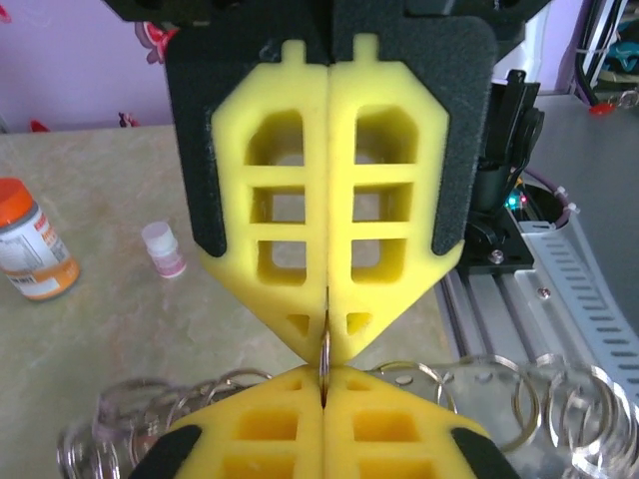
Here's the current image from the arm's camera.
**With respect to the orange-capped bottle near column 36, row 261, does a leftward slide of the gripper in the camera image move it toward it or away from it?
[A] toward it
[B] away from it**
[A]

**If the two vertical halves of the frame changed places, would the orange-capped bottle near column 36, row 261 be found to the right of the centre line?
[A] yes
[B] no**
[A]

